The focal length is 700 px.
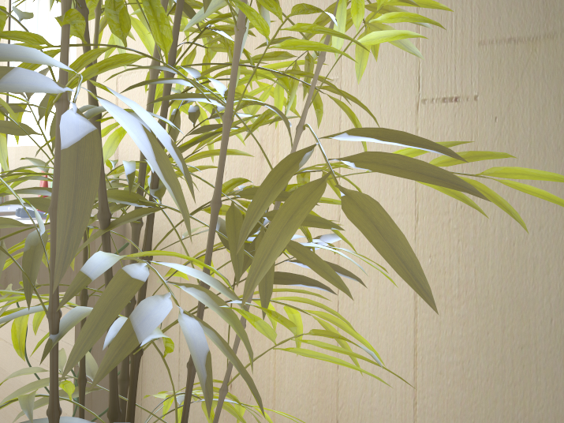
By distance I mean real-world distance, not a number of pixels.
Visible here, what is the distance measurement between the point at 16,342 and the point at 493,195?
580mm

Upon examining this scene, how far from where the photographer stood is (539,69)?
935 mm

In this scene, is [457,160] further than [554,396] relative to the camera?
No

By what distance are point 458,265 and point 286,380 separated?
1.60 feet

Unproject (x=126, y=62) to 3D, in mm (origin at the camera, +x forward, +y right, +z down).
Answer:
(666, -149, -143)

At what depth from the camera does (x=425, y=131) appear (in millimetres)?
1097

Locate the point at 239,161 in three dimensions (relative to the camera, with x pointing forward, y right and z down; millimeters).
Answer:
(1497, -91, -108)

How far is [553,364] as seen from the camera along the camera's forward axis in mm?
945

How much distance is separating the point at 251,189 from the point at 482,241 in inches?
18.5

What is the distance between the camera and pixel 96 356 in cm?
189

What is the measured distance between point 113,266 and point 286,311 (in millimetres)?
1067

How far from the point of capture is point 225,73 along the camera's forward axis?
0.86 meters

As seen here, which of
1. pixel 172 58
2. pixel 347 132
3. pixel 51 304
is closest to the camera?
pixel 347 132

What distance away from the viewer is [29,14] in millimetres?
689

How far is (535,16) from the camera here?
0.93m

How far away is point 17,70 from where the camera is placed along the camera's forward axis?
38cm

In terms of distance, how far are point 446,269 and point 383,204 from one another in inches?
6.4

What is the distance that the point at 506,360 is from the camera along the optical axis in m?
1.00

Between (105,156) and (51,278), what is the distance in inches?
8.0

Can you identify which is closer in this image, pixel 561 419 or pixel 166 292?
pixel 561 419

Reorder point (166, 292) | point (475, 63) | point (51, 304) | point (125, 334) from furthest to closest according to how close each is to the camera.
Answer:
point (166, 292)
point (475, 63)
point (51, 304)
point (125, 334)

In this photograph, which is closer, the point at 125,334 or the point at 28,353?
the point at 125,334

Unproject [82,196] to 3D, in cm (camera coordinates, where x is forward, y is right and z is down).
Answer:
(35, -10, -1)
